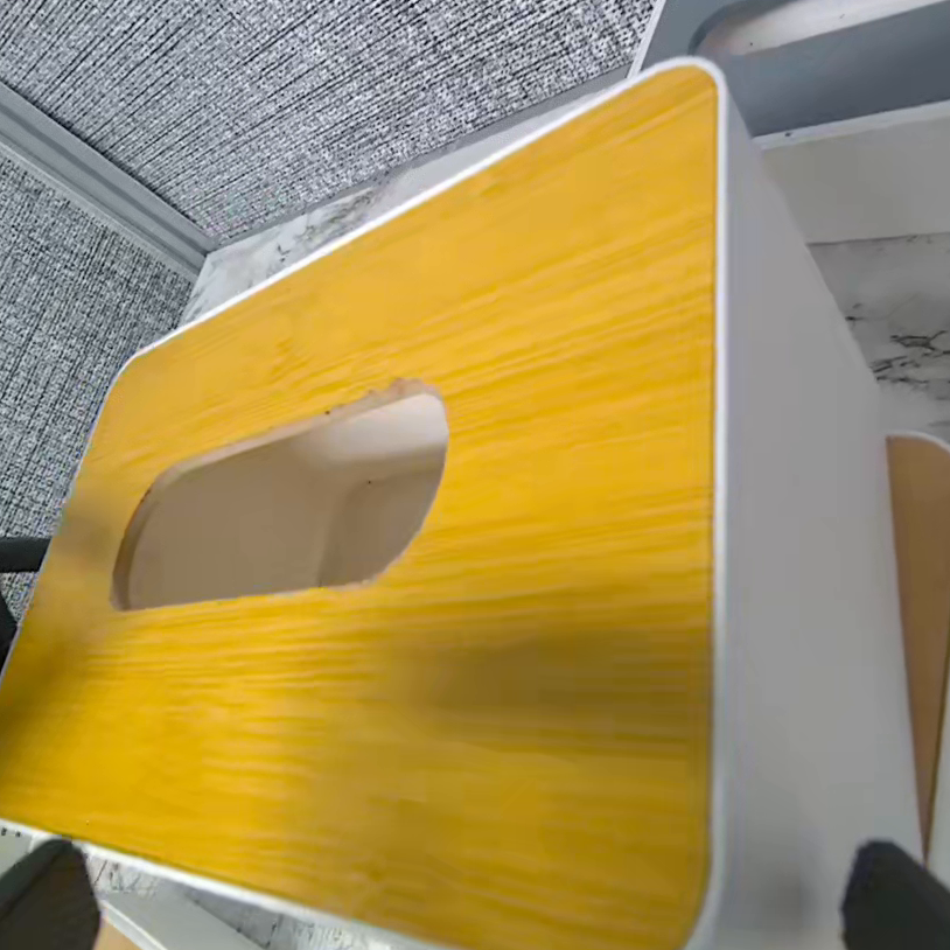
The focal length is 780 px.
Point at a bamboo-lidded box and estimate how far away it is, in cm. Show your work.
Location: (458, 666)
Opposite edges: (409, 938), (635, 78)
Apparent span = √((635 - 409)² + (938 - 78)²) = 889 px
Actual span ≈ 12.4 cm
Distance = focal length × actual span / apparent span = 780 × 12.4 / 889 = 10.9 cm
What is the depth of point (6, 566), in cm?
26.1
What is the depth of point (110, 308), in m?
0.817
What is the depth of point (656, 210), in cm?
11.7
